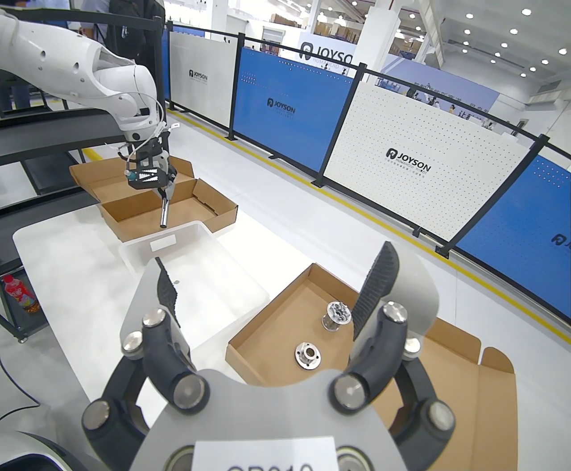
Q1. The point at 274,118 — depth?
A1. 228.6 cm

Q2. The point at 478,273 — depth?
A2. 174.7 cm

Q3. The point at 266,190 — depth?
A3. 203.4 cm

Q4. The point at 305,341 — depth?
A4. 48.0 cm

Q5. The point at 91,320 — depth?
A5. 41.8 cm

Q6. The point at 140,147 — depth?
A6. 43.7 cm

